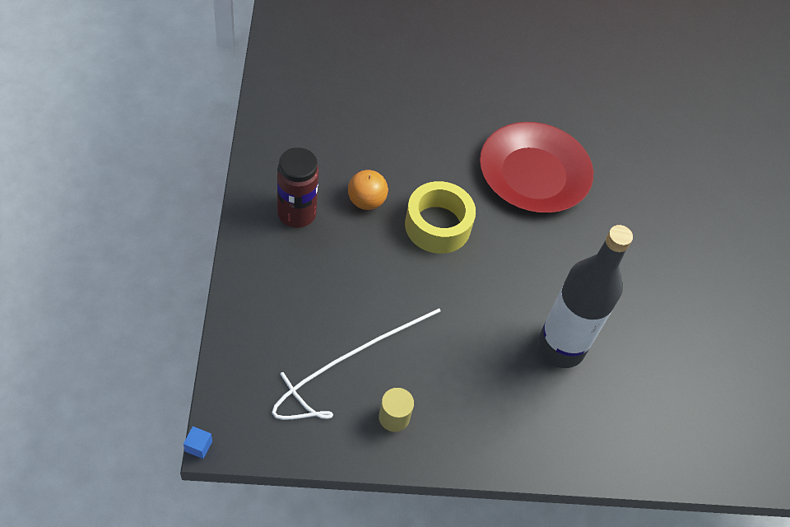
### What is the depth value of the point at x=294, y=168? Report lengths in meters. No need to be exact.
1.4 metres

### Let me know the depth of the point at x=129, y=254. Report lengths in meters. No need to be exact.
2.2 metres

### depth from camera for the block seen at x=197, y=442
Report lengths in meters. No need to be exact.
1.3 metres

